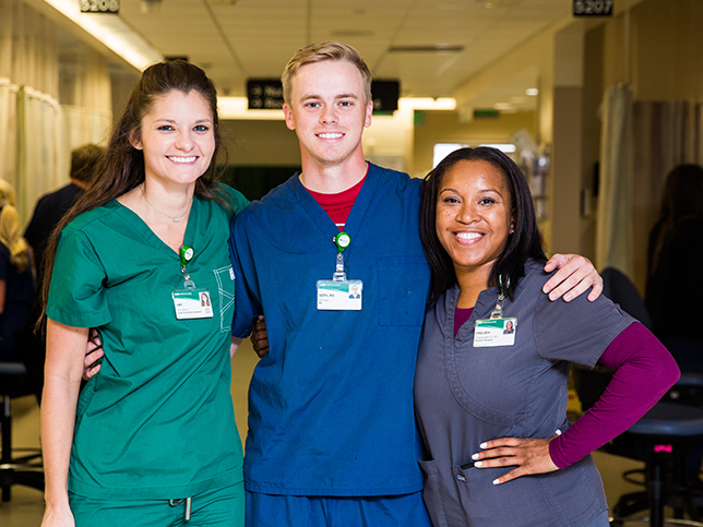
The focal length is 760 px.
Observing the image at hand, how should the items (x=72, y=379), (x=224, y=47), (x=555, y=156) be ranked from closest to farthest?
(x=72, y=379) < (x=555, y=156) < (x=224, y=47)

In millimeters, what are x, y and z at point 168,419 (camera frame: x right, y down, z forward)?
(-367, 313, 1517)

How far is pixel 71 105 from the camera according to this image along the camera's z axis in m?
7.22

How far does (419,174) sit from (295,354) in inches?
467

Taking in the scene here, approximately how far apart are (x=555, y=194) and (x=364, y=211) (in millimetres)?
5571

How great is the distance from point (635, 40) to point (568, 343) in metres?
5.37

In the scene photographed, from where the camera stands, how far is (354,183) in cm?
171

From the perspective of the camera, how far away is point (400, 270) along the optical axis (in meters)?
1.64

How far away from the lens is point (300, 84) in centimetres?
166

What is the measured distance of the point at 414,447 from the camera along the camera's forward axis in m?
1.60

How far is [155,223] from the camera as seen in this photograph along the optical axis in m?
1.61

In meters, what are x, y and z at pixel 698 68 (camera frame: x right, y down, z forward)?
(2.75, -1.55, 6.05)

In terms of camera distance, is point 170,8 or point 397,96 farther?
point 397,96

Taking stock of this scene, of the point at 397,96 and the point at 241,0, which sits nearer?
the point at 241,0

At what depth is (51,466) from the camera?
146cm

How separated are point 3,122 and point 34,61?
0.92 meters

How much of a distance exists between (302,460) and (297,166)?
13905 millimetres

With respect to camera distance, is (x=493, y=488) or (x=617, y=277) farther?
(x=617, y=277)

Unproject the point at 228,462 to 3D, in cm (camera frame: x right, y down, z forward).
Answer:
(-26, 41, 157)

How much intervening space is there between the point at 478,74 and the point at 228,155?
28.6 ft

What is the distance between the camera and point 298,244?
5.40 feet

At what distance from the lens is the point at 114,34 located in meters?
7.54

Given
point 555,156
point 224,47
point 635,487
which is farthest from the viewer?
point 224,47
